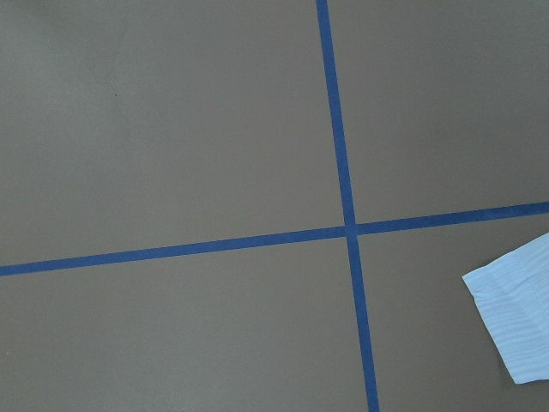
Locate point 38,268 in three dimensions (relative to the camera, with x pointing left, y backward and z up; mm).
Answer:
(240, -405, -61)

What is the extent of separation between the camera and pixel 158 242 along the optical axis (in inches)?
15.27

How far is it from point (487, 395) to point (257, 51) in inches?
14.64

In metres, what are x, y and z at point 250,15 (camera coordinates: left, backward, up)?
(0.023, -0.375, 0.181)

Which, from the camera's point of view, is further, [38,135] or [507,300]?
[38,135]

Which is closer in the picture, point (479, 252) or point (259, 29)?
point (479, 252)

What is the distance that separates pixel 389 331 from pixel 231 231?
0.170 meters

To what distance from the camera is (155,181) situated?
1.273 feet

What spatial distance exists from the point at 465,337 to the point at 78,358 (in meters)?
0.370

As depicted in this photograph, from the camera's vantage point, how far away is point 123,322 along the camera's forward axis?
15.48 inches

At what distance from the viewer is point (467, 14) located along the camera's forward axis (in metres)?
0.349

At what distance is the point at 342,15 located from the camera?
363 millimetres

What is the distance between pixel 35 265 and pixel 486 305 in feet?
1.419

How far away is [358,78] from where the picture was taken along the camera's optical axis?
36.2 centimetres

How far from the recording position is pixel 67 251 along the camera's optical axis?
0.401 meters

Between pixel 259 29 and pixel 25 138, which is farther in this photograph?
pixel 25 138

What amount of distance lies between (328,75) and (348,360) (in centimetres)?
26.1

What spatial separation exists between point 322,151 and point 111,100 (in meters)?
0.214

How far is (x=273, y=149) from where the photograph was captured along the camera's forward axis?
37.2cm

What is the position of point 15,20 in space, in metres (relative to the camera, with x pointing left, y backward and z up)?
(0.267, -0.408, 0.194)

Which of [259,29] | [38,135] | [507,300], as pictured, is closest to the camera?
[507,300]

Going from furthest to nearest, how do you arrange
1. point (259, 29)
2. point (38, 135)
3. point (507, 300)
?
point (38, 135) > point (259, 29) > point (507, 300)

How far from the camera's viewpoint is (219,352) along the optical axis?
1.247 feet
